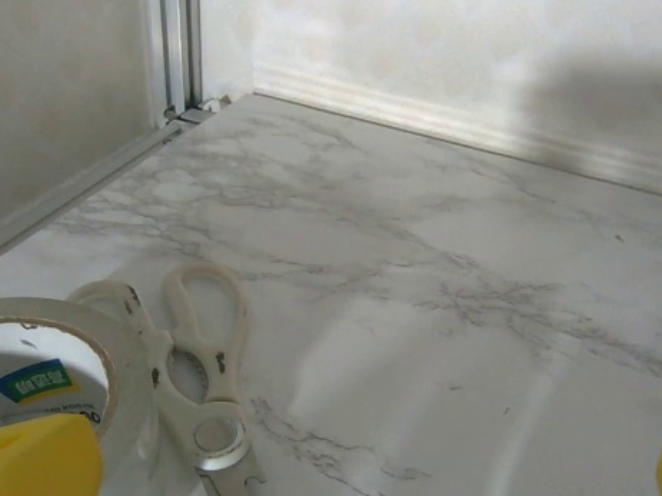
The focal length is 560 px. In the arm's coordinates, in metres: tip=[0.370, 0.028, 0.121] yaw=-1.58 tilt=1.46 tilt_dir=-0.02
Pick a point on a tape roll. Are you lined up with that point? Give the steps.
Tape roll: pixel (17, 389)
Going straight down, the gripper lands: below the picture
Error right in the picture ≈ -0.123 m
Error up in the picture ≈ 0.080 m
Picture right, in the arm's axes = (cos(yaw), sin(yaw)) = (cos(-1.58), sin(-1.58)) = (-0.009, -1.000)
Picture up, in the arm's axes = (-sin(yaw), cos(yaw)) = (1.000, -0.009)
Move = error right × picture right + error up × picture up = -0.123 × (-0.009, -1.000) + 0.080 × (1.000, -0.009) = (0.081, 0.122) m
Target = tip + move = (0.370, 0.028) + (0.081, 0.122) = (0.451, 0.150) m
Length of the move = √(0.081² + 0.122²) = 0.146 m
Lined up (within 0.02 m)? 0.146 ≥ 0.02, so no
